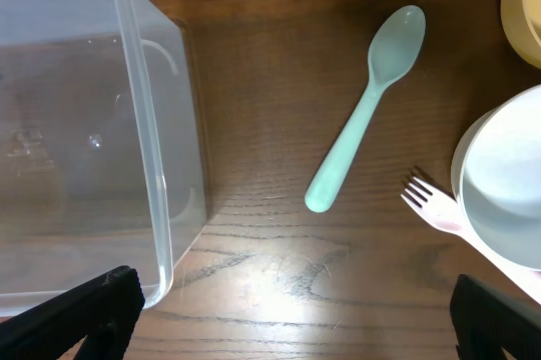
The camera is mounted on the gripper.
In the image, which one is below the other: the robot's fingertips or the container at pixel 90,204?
the robot's fingertips
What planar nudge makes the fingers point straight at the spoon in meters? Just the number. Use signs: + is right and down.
[0.072, -0.062]
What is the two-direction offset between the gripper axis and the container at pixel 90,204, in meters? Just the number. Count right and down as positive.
[-0.172, 0.063]
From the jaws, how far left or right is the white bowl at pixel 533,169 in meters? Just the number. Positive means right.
0.179
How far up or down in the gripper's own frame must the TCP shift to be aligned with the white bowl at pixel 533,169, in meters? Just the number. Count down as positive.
0.022
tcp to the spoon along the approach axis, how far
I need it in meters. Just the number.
0.172
